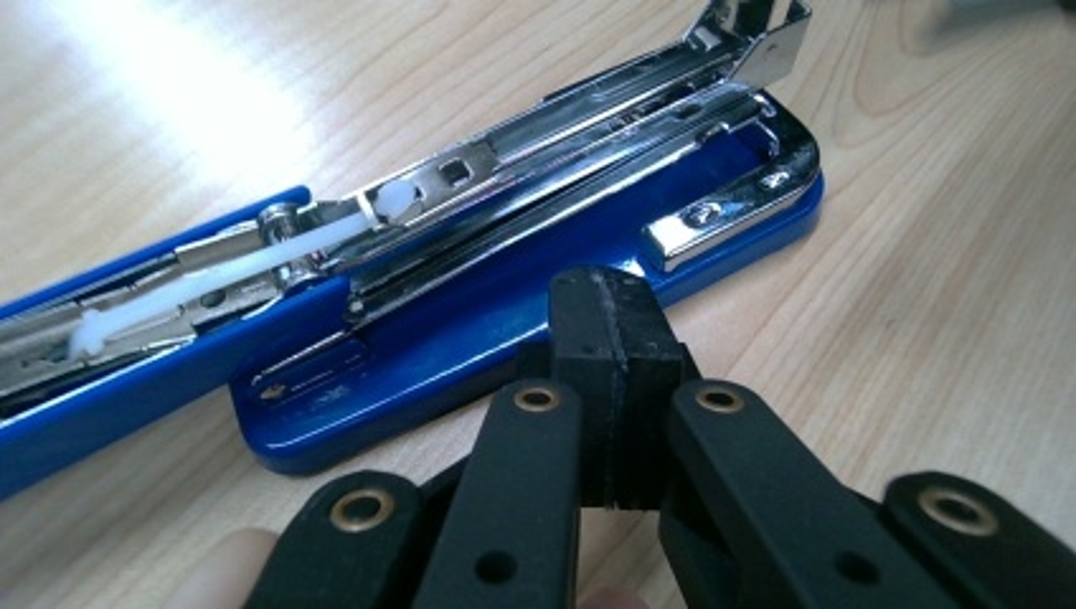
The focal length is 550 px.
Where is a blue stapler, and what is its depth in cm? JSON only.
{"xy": [354, 305], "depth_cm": 10.0}
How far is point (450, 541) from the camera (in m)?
0.048
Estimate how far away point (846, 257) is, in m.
0.120
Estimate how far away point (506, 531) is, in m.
0.049
